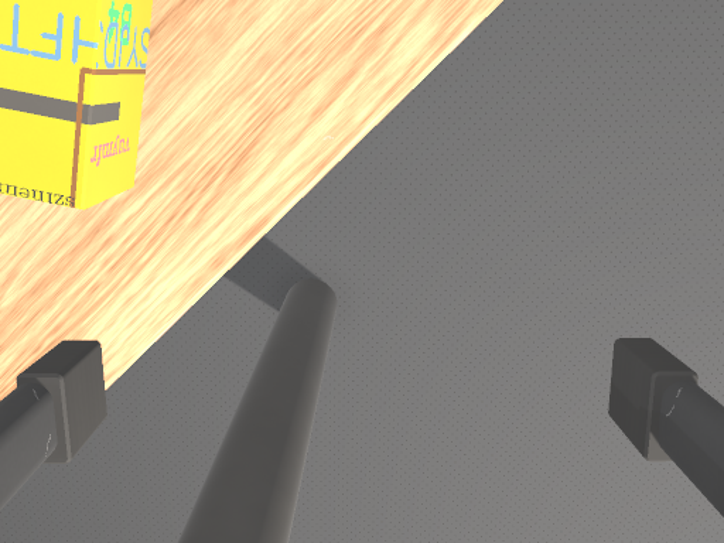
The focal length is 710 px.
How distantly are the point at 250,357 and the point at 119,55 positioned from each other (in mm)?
1073

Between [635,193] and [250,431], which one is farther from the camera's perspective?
[635,193]

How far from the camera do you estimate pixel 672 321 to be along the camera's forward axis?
3.962 feet

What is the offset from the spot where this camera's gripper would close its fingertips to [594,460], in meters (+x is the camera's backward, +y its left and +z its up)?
(-1.141, -0.423, -0.321)

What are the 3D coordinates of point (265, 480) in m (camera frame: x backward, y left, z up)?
(-0.626, 0.086, -0.185)

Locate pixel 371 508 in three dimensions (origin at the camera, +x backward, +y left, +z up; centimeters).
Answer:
(-132.8, -1.7, -44.5)

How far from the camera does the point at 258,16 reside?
0.749ft

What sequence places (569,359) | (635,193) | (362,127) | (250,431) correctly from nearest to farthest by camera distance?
(362,127)
(250,431)
(635,193)
(569,359)

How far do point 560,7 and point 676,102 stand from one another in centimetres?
23.7

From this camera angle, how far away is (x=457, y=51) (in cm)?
109.9

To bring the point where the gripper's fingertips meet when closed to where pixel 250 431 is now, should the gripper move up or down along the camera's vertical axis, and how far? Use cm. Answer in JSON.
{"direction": "down", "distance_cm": 13.7}

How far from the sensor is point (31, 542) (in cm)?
137.4

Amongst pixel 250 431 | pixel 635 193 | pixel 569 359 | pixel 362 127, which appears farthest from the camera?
pixel 569 359

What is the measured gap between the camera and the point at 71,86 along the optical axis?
7.64 inches

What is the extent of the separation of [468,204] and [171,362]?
1.937ft

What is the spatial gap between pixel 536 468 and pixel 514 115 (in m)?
0.637

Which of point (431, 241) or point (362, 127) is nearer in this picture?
point (362, 127)

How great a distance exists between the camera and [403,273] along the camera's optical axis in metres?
1.200

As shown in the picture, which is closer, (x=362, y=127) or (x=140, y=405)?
(x=362, y=127)

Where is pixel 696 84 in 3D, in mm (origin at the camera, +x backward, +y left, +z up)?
(-1100, -520, 291)

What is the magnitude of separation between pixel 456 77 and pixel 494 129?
10.3 cm

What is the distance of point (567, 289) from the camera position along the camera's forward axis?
3.931 feet

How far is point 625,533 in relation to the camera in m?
1.325

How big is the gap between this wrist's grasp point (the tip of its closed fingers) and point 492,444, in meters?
1.200

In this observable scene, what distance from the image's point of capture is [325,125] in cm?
23.7

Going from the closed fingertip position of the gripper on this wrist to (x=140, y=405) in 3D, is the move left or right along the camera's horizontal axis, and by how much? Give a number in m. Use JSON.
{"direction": "left", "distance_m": 0.401}
